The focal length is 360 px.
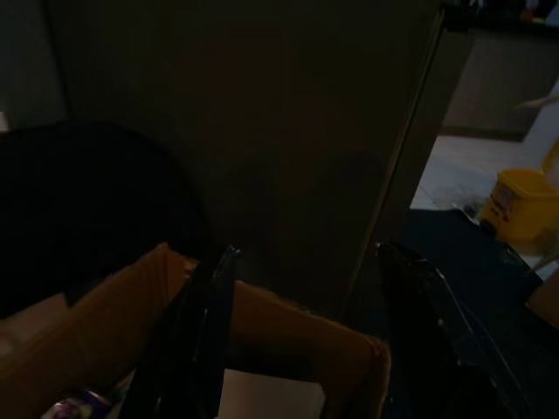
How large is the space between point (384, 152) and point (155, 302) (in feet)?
1.254

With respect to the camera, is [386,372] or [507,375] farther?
[386,372]

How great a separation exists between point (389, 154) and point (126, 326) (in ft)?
1.397

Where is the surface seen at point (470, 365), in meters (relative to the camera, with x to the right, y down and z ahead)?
(0.033, 0.028, 0.062)

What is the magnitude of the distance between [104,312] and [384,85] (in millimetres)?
436

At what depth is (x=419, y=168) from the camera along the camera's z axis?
1.787 feet

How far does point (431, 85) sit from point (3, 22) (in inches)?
20.22

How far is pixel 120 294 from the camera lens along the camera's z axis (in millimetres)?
390

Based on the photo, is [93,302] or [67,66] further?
[67,66]

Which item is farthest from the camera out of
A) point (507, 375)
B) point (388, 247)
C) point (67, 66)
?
point (67, 66)

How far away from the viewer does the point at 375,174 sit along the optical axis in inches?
21.91

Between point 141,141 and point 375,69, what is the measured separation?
0.311 metres

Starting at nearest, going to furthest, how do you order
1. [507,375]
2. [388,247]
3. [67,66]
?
[507,375], [388,247], [67,66]

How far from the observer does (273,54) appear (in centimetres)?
44.5

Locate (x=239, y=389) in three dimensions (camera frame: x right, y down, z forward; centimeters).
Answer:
(-4.7, 19.1, 37.2)

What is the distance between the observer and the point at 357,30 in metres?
0.431

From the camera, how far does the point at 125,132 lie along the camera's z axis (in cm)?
42.8

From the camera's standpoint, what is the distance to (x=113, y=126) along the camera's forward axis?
0.416 metres

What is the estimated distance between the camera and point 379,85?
1.555 feet

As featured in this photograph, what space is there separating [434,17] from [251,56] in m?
0.225

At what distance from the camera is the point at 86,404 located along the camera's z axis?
1.157 ft

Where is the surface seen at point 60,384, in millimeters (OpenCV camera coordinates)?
(-222, 175, 350)
